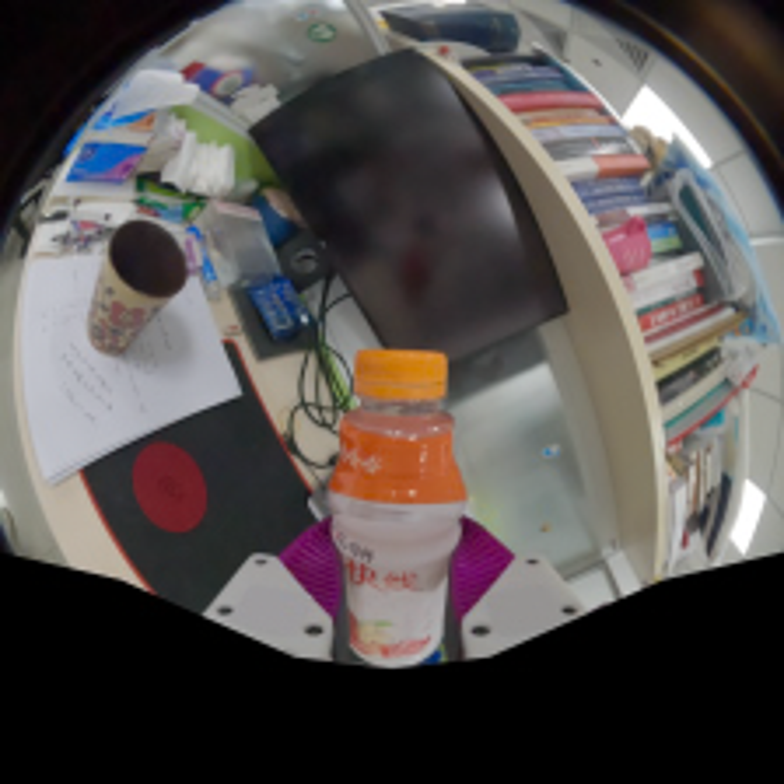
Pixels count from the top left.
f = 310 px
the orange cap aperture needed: 17 mm
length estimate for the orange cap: 33 mm
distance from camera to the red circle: 246 mm
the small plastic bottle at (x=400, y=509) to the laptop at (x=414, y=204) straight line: 429 mm
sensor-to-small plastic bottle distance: 95 mm
